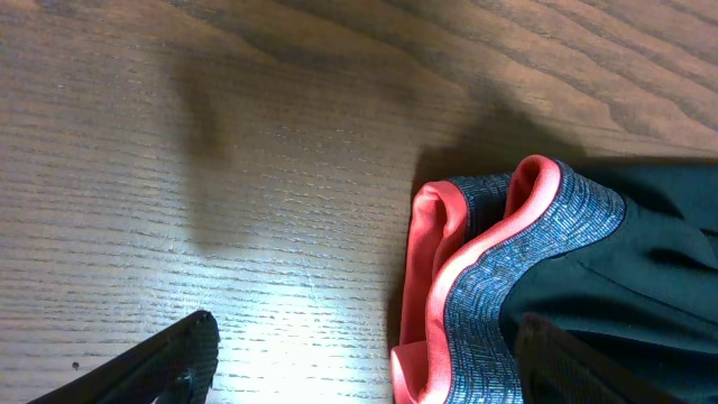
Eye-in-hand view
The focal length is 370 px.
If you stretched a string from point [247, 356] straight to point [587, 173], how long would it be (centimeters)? Roughly 18.8 cm.
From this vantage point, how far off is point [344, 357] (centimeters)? Roughly 17.3 cm.
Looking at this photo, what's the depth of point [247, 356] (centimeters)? Roughly 16.2 cm.
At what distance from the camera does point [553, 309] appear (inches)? Roughly 7.2 in.
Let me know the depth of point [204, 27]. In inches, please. Roughly 5.2 in.
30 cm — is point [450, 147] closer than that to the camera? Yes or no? Yes.
